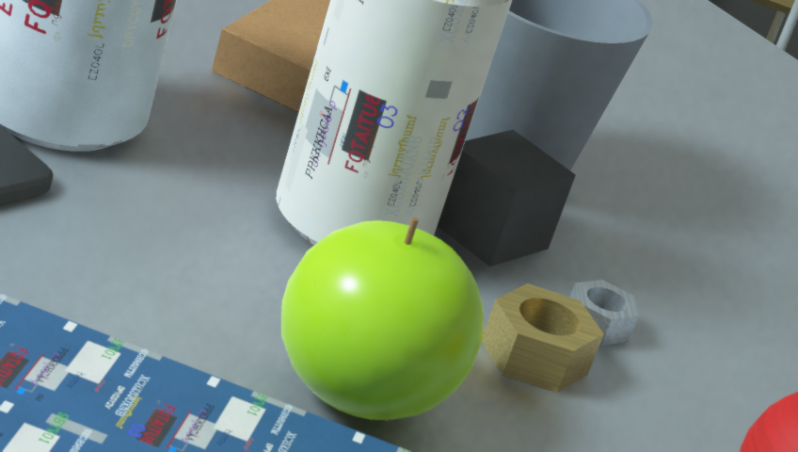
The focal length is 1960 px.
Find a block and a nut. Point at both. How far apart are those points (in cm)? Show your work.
Block: at (504, 198), depth ≈ 80.9 cm
Nut: at (541, 337), depth ≈ 74.8 cm
Gap across the image ≈ 5.5 cm
Depth gap = 80.9 − 74.8 = 6.1 cm
Straight-line distance = √(gap across the image² + depth gap²) = √(5.5² + 6.1²) = 8.2 cm
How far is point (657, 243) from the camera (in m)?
0.881
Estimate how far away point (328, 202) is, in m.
0.781
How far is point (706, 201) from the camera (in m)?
0.929
